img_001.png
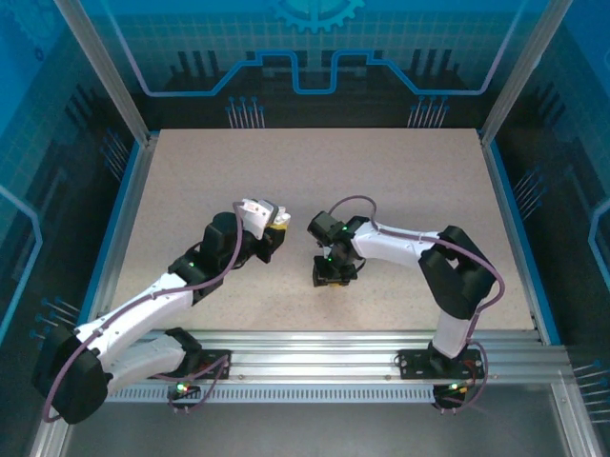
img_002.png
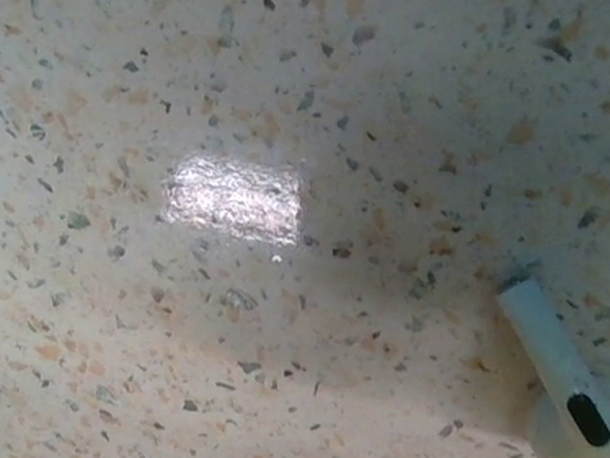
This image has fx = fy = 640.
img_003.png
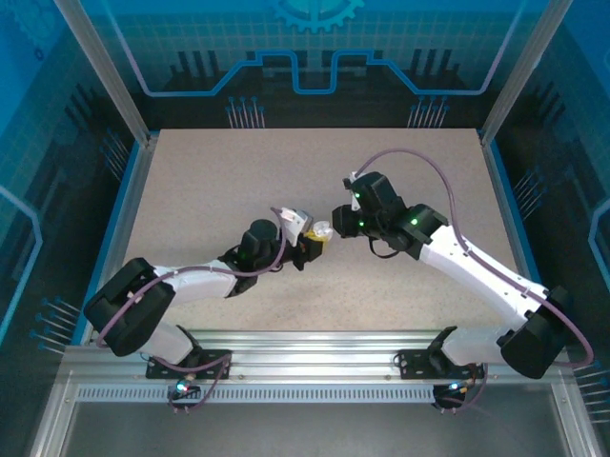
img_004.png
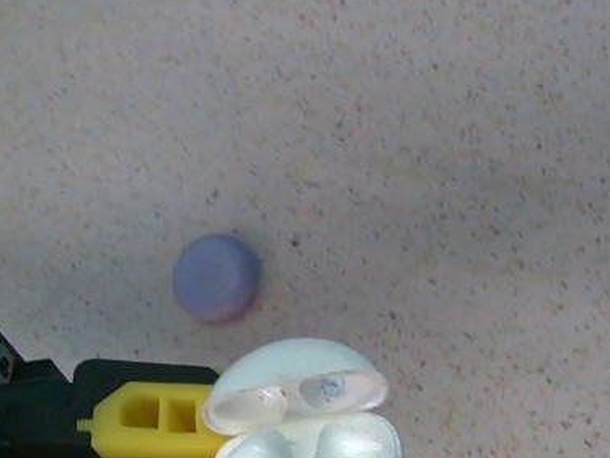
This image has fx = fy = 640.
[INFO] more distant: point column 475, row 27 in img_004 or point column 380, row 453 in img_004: point column 475, row 27 in img_004
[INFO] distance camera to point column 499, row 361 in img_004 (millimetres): 297
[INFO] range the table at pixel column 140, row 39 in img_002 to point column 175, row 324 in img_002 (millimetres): 48
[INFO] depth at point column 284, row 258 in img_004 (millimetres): 360
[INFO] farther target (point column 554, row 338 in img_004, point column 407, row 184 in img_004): point column 407, row 184 in img_004
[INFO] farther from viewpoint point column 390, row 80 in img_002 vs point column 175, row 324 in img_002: point column 175, row 324 in img_002
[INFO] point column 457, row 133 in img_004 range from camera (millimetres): 345
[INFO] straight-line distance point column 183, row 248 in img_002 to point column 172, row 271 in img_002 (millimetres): 5
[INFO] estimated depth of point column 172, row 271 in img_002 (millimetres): 106
